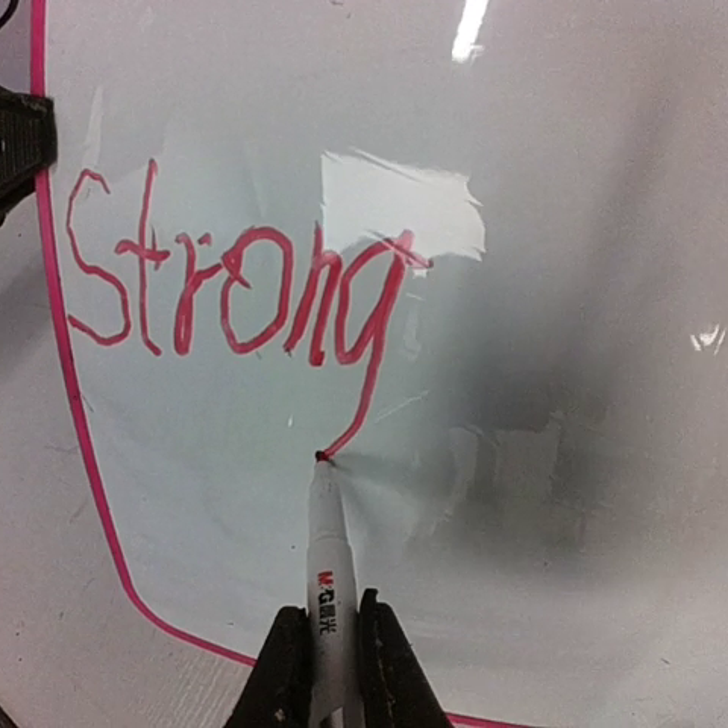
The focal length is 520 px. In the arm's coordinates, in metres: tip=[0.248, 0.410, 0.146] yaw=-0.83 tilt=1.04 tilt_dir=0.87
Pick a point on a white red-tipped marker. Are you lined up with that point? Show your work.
White red-tipped marker: pixel (329, 584)
Where the gripper would land if lowered straight down: (409, 641)
Gap right in the image ≈ -0.002 m
Gap up in the image ≈ 0.008 m
Image right, in the arm's axes = (cos(yaw), sin(yaw)) = (cos(-0.83), sin(-0.83)) = (0.675, -0.738)
Image up, in the arm's axes = (-sin(yaw), cos(yaw)) = (0.738, 0.675)
Move = gap right * image right + gap up * image up = -0.002 * (0.675, -0.738) + 0.008 * (0.738, 0.675) = (0.005, 0.007) m
Target = tip + move = (0.248, 0.410) + (0.005, 0.007) = (0.253, 0.417) m
Distance to move = sqrt(0.005^2 + 0.007^2) = 0.009 m
Lined up (within 0.02 m)? 0.009 < 0.02, so yes
